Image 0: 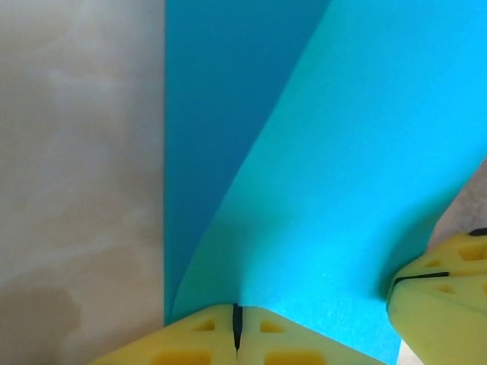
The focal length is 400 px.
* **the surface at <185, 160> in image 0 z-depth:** 0.07 m
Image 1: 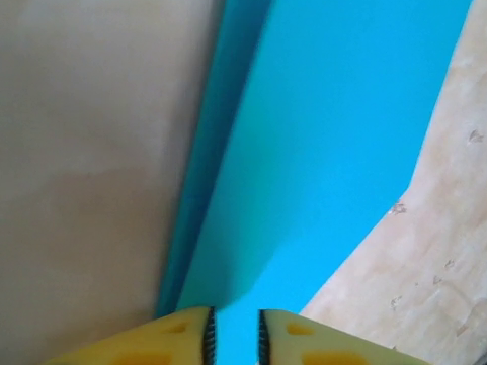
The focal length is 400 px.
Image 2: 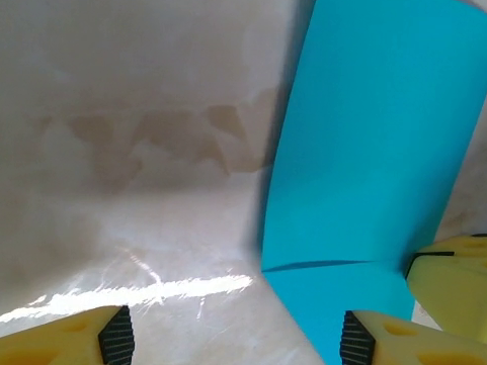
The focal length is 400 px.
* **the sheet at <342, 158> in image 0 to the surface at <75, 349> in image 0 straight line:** 0.07 m
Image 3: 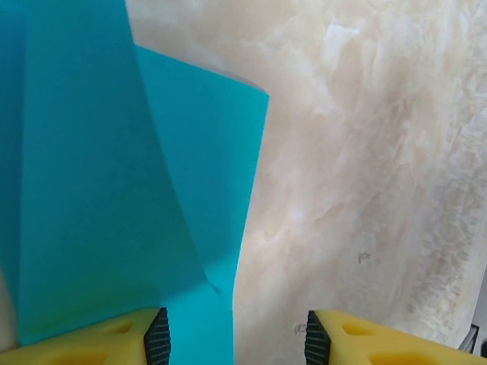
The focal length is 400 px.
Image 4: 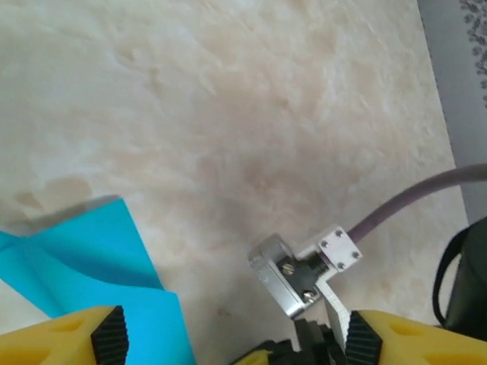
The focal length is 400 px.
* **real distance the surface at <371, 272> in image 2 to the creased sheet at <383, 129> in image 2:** 0.06 m
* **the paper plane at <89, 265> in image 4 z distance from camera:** 0.22 m
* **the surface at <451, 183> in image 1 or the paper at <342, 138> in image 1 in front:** the paper at <342, 138> in image 1
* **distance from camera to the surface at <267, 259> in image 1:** 0.11 m
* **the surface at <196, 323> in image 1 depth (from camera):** 0.08 m
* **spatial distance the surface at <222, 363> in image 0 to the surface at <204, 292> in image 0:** 0.02 m
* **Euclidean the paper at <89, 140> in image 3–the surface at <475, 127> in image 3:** 0.31 m
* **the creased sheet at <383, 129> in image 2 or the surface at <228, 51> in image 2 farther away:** the creased sheet at <383, 129> in image 2
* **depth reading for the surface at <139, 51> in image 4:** 0.27 m
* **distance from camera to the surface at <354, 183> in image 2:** 0.15 m
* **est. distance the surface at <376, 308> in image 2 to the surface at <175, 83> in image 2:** 0.13 m
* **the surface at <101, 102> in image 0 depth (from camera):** 0.06 m
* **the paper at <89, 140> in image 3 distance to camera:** 0.07 m
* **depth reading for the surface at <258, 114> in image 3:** 0.11 m
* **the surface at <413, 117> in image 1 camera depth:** 0.13 m
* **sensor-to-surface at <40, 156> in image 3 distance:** 0.07 m
